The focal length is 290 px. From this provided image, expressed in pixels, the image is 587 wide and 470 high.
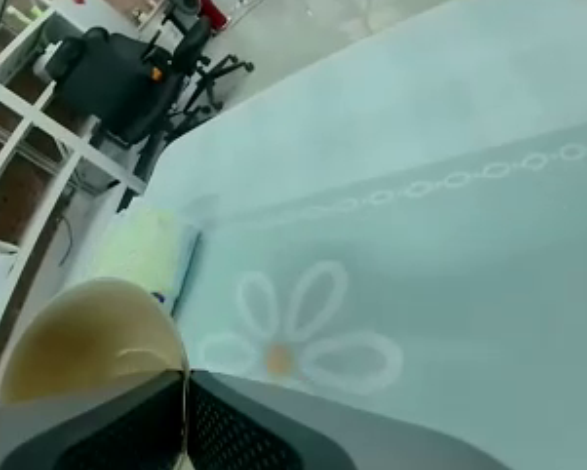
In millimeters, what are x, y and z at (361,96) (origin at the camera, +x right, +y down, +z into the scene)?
(73, -136, 289)

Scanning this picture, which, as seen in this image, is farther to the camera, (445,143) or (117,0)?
(117,0)

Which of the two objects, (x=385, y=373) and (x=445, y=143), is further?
(x=445, y=143)

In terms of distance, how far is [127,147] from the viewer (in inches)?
63.45

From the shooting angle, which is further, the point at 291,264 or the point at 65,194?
the point at 65,194

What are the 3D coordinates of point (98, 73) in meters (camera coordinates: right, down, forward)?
(-1.226, -1.115, 1.504)

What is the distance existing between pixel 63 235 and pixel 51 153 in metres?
0.735

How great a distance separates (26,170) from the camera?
1.688 metres

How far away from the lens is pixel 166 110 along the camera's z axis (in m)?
1.512

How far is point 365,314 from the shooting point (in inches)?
7.82

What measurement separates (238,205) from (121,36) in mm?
2455

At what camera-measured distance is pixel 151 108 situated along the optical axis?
149.8cm

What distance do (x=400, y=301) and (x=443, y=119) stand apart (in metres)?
0.146

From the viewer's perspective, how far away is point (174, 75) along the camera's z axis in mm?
1517

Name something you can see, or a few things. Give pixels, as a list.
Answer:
- tan bowl (78, 334)

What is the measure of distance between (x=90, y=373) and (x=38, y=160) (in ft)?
8.634

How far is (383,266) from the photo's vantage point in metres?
0.208

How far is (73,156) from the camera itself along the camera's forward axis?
1604 millimetres
